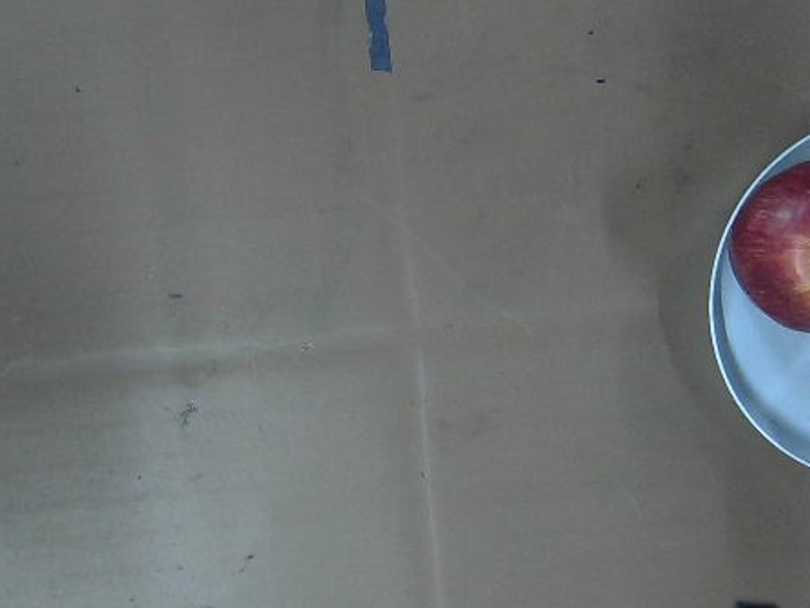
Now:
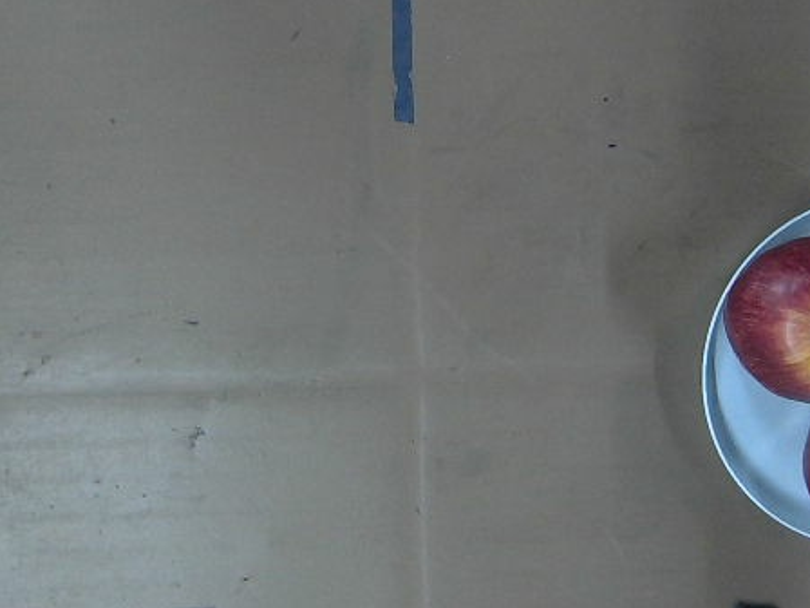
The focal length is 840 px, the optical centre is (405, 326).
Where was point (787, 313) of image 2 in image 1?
[795, 240]
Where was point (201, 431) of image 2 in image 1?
[193, 407]
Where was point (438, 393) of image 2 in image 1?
[436, 352]
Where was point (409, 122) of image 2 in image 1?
[387, 70]
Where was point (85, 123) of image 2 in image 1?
[50, 94]
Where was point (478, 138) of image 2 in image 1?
[460, 82]
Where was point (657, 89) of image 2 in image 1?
[644, 18]
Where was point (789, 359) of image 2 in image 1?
[799, 288]
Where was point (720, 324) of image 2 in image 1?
[725, 260]
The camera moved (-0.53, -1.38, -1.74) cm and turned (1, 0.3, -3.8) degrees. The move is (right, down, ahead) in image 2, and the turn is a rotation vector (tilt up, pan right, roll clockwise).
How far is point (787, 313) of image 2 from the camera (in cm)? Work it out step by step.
Same point in image 1: (795, 240)
Lens distortion: small
Without the rotation = (795, 240) rotated by (-1, -0.3, 3.8) degrees = (793, 281)
Disparity in y = 281 - 313 = -32 px
Pixels from centre = 281 - 326 = -45 px
Depth = (focal length * move down - pixels from centre * move ahead) / disparity = (840 * (-1.38) - (-45) * (-1.74)) / (-32) = (-1159.2 - 78.3) / (-32) = -1237.5 / (-32) = 38.7 cm
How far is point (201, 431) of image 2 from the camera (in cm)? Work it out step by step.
Same point in image 1: (193, 407)
Lens distortion: small
Without the rotation = (193, 407) rotated by (-1, -0.3, 3.8) degrees = (183, 408)
Disparity in y = 408 - 431 = -23 px
Pixels from centre = 408 - 326 = 82 px
Depth = (focal length * move down - pixels from centre * move ahead) / disparity = (840 * (-1.38) - 82 * (-1.74)) / (-23) = (-1159.2 - (-142.68)) / (-23) = -1016.52 / (-23) = 44.2 cm
